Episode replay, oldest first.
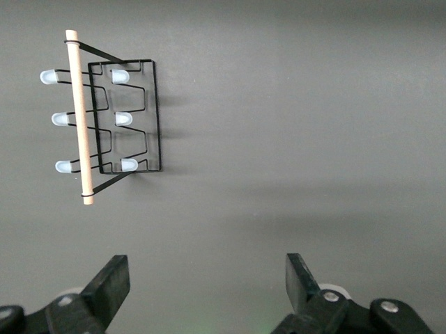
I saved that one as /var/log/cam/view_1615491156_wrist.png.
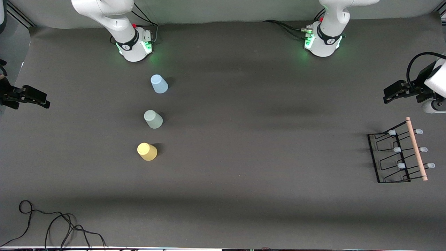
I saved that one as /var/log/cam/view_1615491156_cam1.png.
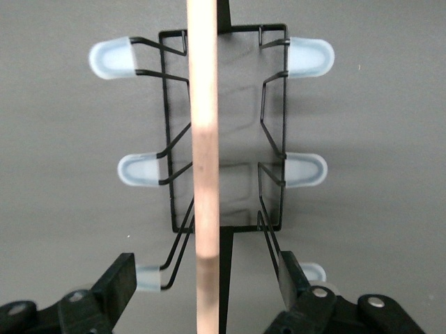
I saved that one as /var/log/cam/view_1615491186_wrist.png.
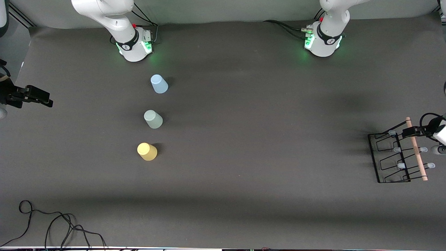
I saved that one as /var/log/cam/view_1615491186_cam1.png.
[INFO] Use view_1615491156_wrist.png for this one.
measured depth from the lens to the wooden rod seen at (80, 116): 35.6 cm.
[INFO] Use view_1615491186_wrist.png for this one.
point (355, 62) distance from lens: 28.2 cm.
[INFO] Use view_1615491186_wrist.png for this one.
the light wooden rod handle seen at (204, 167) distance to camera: 13.4 cm.
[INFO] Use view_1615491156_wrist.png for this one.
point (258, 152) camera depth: 56.4 cm.
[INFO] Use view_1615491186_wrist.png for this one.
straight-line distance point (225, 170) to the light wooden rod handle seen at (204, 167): 18.3 cm.
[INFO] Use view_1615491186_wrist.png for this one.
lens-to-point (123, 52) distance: 13.9 cm.
